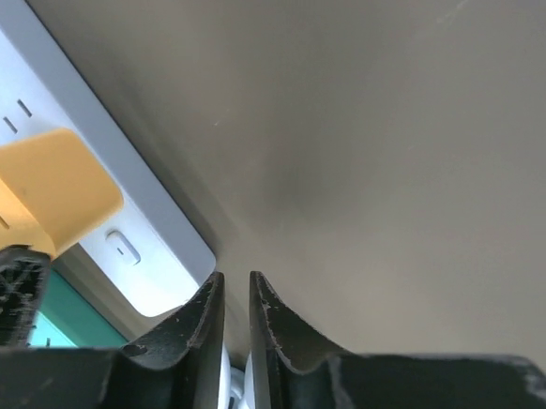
> A stop to keep the yellow plug from being dragged toward the gripper should go on which side of the yellow plug, left or right, in the camera's view?
Right
> If the gripper visits the white power strip and then comes home, is the homeward part of the trip rightward as seen from the wrist camera?
Yes
